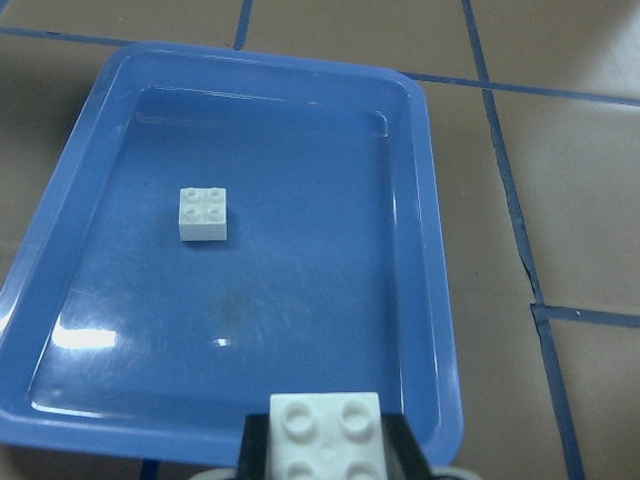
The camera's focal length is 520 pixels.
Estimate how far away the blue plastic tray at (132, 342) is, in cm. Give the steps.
Real size ~ 26.5 cm
Opposite edges: (26, 237), (446, 280)
Size in the image = sqrt((446 - 26)**2 + (280 - 237)**2) = 422 px
Depth = focal length * real size / size in the image = 520 * 26.5 / 422 = 32.7 cm
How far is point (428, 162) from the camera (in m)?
0.38
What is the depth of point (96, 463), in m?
0.28
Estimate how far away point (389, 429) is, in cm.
14.5
